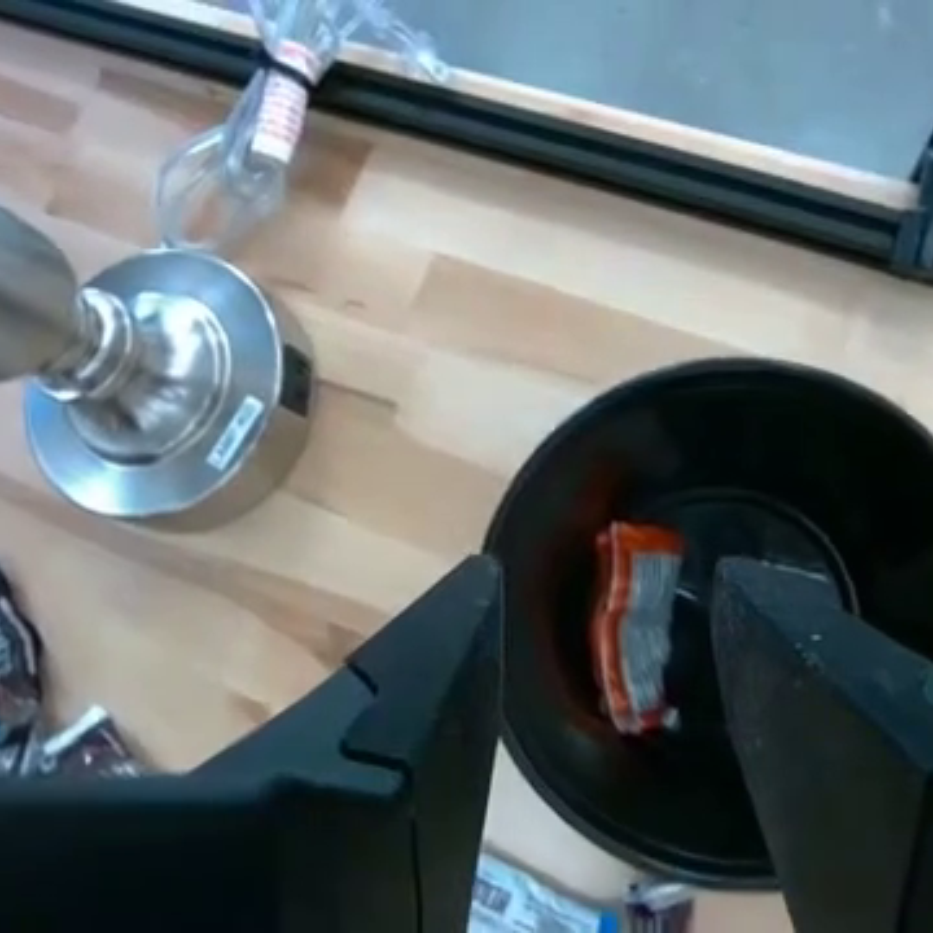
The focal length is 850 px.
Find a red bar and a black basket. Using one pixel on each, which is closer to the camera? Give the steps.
Red bar: pixel (633, 636), depth ≈ 33.2 cm
Black basket: pixel (866, 493), depth ≈ 29.5 cm
Depths: 29.5 < 33.2
Closer: black basket
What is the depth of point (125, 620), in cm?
38.8
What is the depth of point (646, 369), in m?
0.373
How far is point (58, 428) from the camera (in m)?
0.373
